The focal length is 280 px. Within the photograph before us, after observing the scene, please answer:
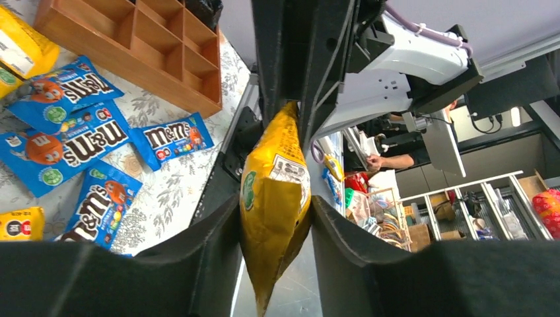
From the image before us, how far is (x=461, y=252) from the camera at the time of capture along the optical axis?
33 millimetres

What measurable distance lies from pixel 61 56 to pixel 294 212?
0.384 m

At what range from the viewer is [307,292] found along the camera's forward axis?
63.6cm

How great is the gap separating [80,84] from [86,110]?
2.9 cm

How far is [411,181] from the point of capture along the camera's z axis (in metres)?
4.395

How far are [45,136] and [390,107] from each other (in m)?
0.481

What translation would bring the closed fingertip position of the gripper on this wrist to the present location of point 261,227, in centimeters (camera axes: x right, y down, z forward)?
(-0.5, 0.6, -4.5)

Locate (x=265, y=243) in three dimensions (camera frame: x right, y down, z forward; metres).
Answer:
(-0.006, 0.031, 0.106)

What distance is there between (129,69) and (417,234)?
13.246ft

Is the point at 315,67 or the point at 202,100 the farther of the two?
the point at 202,100

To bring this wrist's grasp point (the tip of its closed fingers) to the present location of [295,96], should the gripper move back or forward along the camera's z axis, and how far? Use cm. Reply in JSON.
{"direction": "forward", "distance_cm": 8.0}

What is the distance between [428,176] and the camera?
4.299 m

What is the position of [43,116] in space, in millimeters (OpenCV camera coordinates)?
(-229, -43, 270)

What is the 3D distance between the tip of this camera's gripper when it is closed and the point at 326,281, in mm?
60

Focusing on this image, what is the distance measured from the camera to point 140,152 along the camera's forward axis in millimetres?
378

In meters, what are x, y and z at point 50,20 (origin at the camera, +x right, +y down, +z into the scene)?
(-0.254, -0.156, 0.309)

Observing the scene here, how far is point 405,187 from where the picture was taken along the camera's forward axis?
4.422 meters

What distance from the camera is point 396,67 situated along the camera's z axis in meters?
0.374

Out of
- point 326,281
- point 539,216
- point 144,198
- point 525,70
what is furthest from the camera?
point 539,216

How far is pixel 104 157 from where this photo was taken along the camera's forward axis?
0.344m

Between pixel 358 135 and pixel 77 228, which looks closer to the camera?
pixel 77 228

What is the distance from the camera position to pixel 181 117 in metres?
0.478

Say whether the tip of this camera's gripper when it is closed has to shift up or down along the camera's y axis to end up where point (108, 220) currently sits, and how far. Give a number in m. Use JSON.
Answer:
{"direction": "down", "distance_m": 0.044}

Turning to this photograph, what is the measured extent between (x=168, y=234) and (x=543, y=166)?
477.7 centimetres

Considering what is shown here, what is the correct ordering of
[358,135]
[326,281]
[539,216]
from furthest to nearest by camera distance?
[539,216], [358,135], [326,281]

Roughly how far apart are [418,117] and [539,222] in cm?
344.8

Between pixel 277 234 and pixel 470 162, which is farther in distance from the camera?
pixel 470 162
